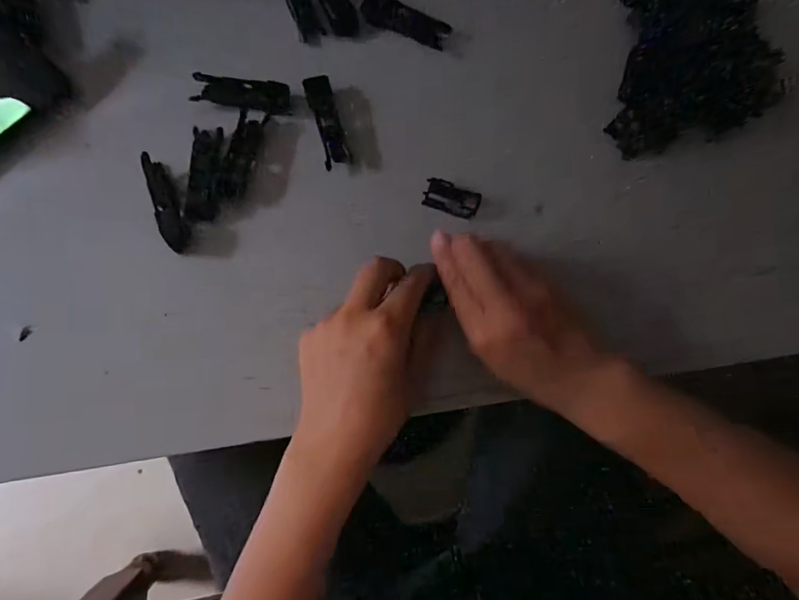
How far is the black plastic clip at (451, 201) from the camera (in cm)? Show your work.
Opposite edges: (423, 192), (477, 211)
Real span ≈ 4.1 cm
Apparent span = √((477 − 423)² + (211 − 192)²) = 57 px
Focal length ≈ 470 px
Distance = focal length × real span ÷ apparent span = 470 × 4.1 ÷ 57 = 33.8 cm
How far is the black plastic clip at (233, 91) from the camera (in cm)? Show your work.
Opposite edges: (189, 97), (289, 110)
Real span ≈ 7.1 cm
Apparent span = √((289 − 189)² + (110 − 97)²) = 101 px
Distance = focal length × real span ÷ apparent span = 470 × 7.1 ÷ 101 = 33.0 cm
